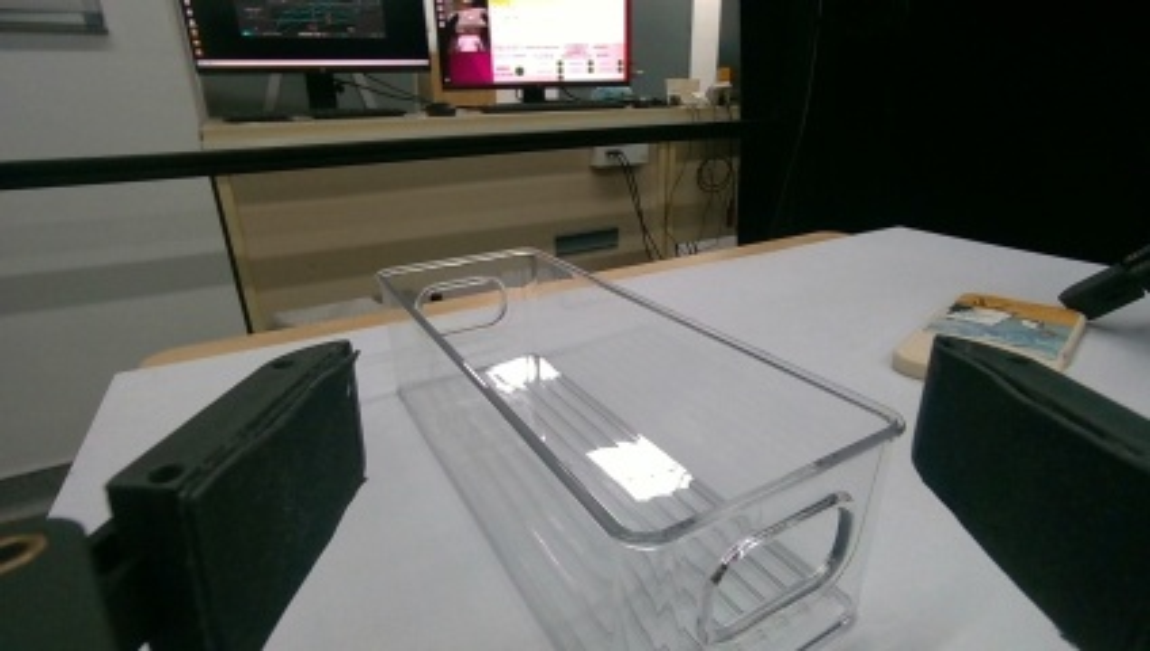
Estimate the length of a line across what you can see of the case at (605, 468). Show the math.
Actual size ≈ 12.9 cm
Edges: (538, 617), (675, 316)
Size in the image = √((675 - 538)² + (617 - 316)²) = 331 px
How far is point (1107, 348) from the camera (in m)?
0.385
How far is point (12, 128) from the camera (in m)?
1.067
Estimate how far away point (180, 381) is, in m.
0.377
